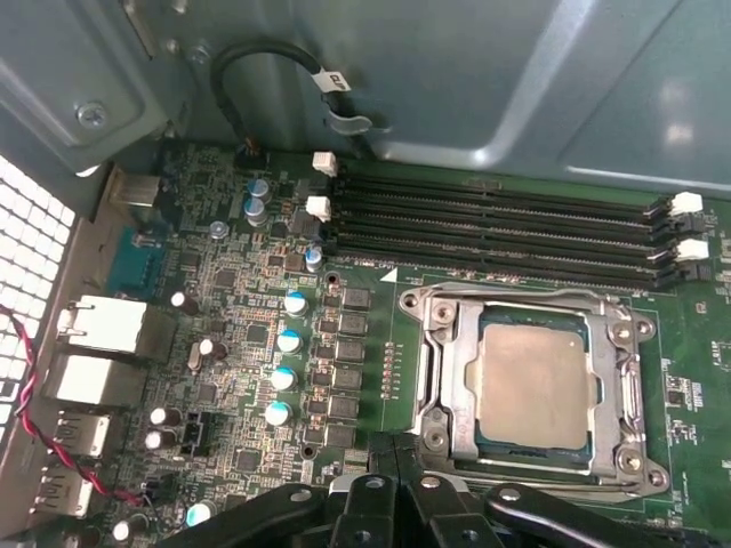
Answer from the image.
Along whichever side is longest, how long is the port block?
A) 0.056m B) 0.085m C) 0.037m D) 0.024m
C)
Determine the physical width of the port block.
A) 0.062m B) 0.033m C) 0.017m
C)
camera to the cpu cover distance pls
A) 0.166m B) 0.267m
A)
